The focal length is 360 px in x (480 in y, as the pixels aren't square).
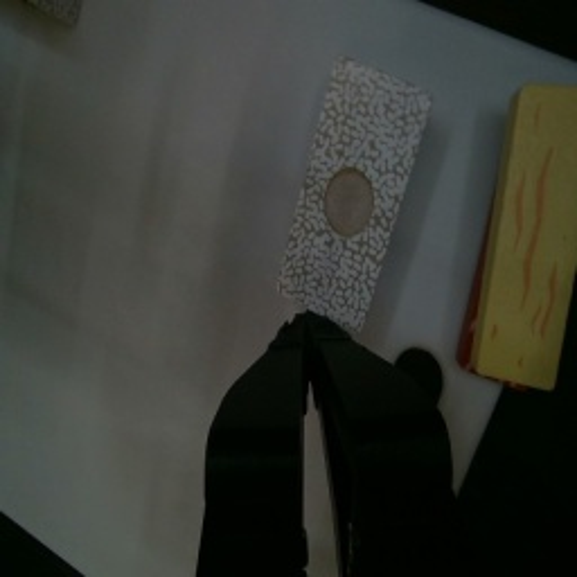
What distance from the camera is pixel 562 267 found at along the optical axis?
124 millimetres

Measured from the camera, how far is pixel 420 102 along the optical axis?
0.13m

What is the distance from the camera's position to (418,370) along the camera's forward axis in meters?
0.16

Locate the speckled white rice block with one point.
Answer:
(352, 188)

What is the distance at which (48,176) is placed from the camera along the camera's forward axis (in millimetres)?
201

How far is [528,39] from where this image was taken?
14.0cm

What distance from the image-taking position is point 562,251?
0.405 ft

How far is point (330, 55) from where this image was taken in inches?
6.24

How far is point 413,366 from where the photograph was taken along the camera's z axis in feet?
0.52
